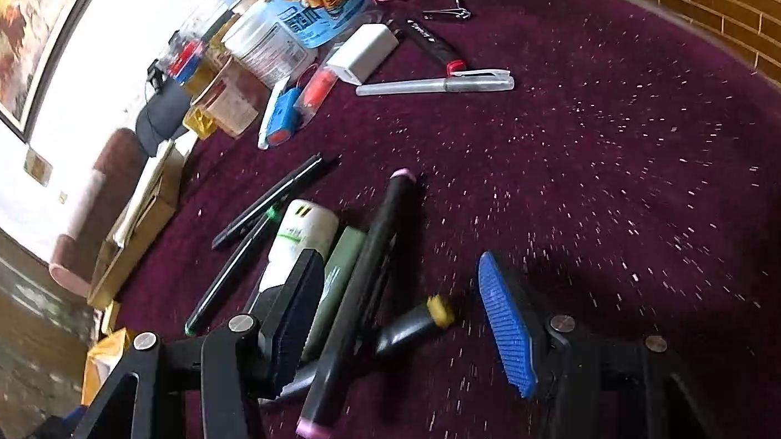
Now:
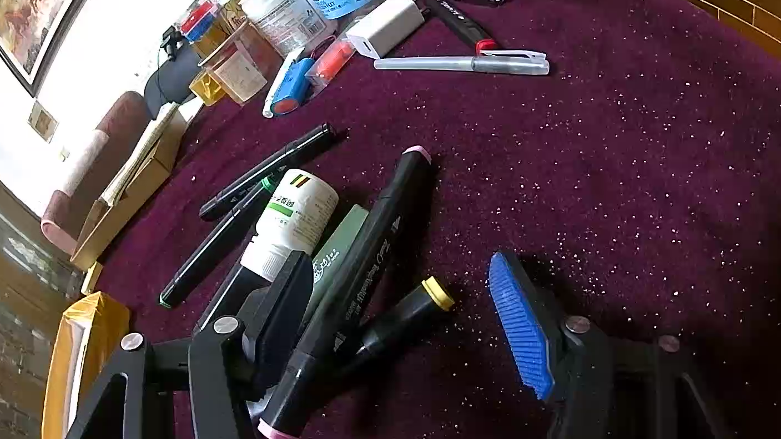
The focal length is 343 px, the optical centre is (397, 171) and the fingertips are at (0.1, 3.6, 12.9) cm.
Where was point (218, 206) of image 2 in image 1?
[229, 238]
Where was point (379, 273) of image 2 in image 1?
[383, 283]
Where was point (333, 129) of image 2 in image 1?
[326, 157]
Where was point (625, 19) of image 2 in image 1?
[580, 28]
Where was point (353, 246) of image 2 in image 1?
[357, 263]
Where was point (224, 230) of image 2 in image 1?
[239, 260]
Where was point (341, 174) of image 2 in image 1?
[338, 199]
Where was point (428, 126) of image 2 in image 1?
[410, 147]
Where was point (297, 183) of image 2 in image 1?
[302, 213]
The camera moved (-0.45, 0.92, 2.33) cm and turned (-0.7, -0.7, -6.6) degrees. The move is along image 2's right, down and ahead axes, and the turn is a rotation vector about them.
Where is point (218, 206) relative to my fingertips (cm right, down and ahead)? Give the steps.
Same point in image 1: (229, 238)
Lens distortion: significant, but it mostly cancels in the depth
Corrected for the turn = (229, 238) rotated by (0.7, 0.7, 6.6) degrees = (228, 214)
Parallax in x = 228 - 218 = 10 px
Pixels from centre = 228 - 397 = -169 px
Depth = (focal length * move right - pixels from centre * move ahead) / parallax = (343 * (-0.45) - (-169) * 2.33) / 10 = (-154.35 - (-393.77)) / 10 = 239.42 / 10 = 23.9 cm
Right of the camera: about -13.8 cm
Down from the camera: about 2.7 cm
From the fingertips = (right, down, depth) - fingertips = (-13.8, 2.7, 23.9) - (0.1, 3.6, 12.9) = (-13.9, -0.9, 11.0) cm
Between the fingers? no
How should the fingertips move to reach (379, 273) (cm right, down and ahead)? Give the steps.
Same point in image 1: (383, 283)
Lens distortion: small
Corrected for the turn = (383, 283) rotated by (0.7, 0.7, 6.6) degrees = (375, 276)
Parallax in x = 375 - 379 = -4 px, too small to triangulate
Depth: about 13.4 cm
Right of the camera = (x - centre x) * depth / focal length = (379 - 397) * 13.4 / 343 = -0.7 cm
Down from the camera = (y - centre y) * depth / focal length = (273 - 171) * 13.4 / 343 = 4.0 cm
From the fingertips = (right, down, depth) - fingertips = (-0.7, 4.0, 13.4) - (0.1, 3.6, 12.9) = (-0.8, 0.4, 0.5) cm
Between the fingers? yes
